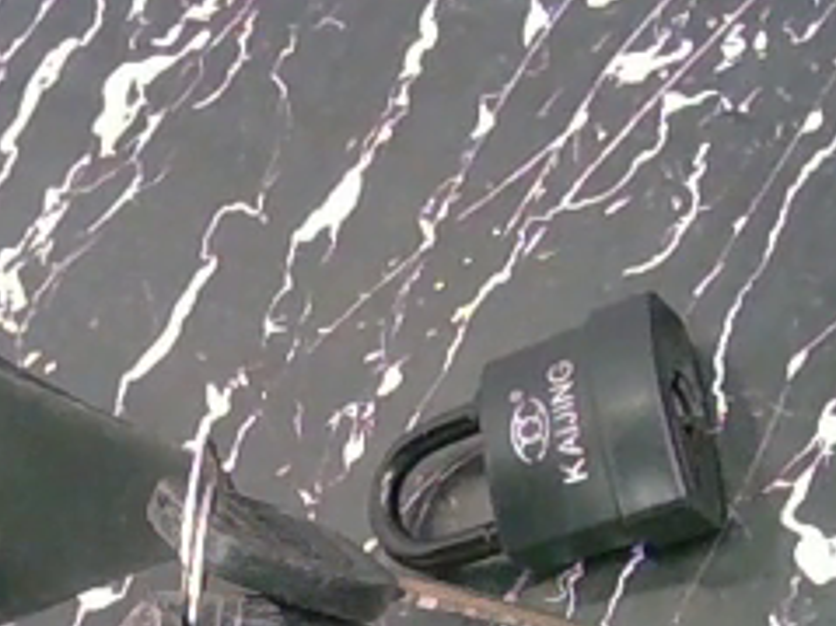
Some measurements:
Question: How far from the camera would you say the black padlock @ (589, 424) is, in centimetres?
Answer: 31.3

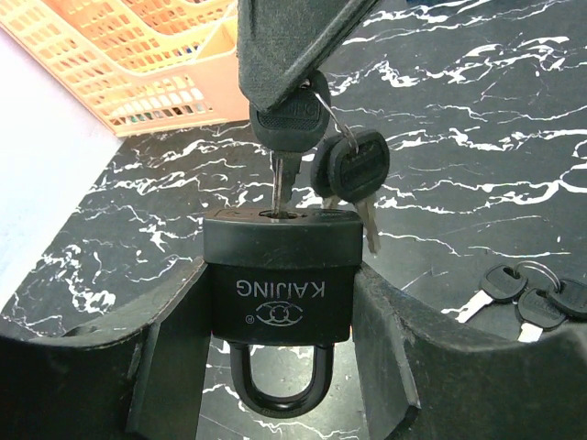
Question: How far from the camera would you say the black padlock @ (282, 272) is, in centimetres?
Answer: 12.1

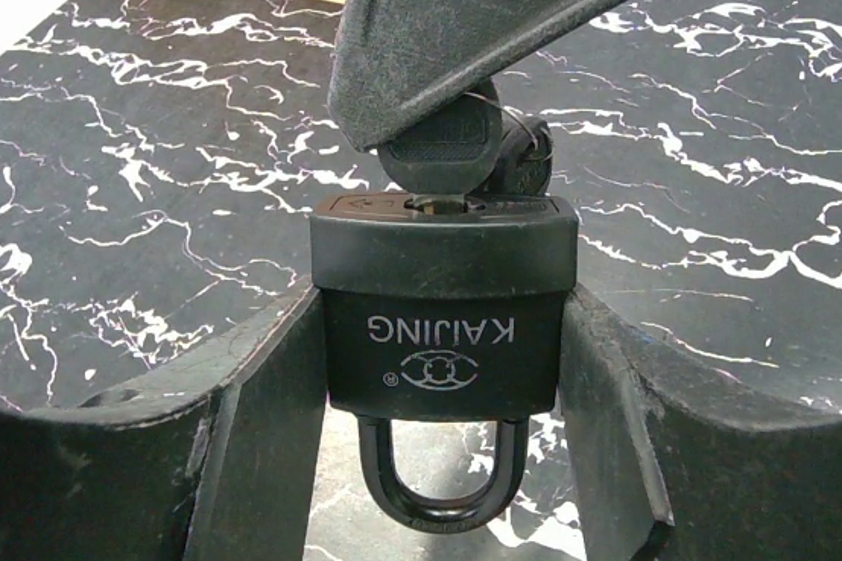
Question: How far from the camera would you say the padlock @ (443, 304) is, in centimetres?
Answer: 12.2

